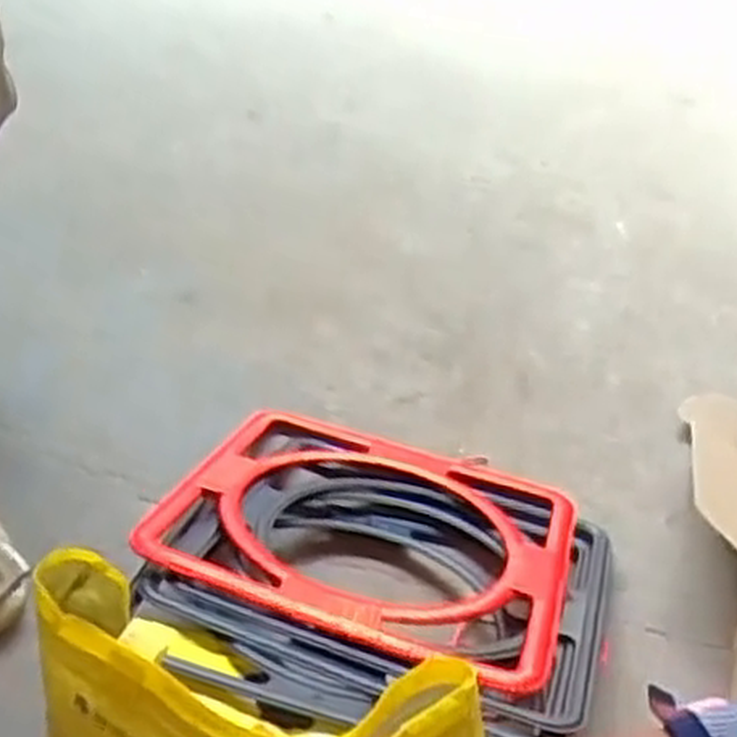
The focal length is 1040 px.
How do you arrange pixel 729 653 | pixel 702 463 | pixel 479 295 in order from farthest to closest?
pixel 479 295 → pixel 702 463 → pixel 729 653

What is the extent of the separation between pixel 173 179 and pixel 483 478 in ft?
1.801

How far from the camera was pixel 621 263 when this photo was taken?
1.312 m

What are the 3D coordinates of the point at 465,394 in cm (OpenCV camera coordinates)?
(10.2, 2.7, 112.4)

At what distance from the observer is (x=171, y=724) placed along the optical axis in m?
0.559

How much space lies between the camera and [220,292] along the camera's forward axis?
123.8 cm

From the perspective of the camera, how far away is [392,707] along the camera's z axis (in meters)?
0.655

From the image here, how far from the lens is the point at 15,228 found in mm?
1206

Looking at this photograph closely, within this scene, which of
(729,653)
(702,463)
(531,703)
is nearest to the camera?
(531,703)

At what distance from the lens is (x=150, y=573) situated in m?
0.783

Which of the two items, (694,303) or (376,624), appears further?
(694,303)

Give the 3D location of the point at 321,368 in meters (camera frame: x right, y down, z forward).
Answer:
(-0.053, 0.000, 1.139)

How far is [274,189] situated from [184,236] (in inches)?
5.90

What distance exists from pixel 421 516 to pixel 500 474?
105 mm

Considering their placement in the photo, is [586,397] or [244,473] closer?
[244,473]

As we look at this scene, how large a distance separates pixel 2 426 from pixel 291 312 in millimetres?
368

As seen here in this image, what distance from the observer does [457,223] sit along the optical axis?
1.363m

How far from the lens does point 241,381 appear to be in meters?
1.126

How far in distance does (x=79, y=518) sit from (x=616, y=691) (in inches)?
19.69

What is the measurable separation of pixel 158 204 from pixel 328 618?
653 mm

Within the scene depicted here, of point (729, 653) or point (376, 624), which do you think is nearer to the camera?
point (376, 624)

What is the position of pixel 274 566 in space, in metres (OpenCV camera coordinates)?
(-0.074, 0.154, 0.811)

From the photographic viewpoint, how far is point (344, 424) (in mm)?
1092
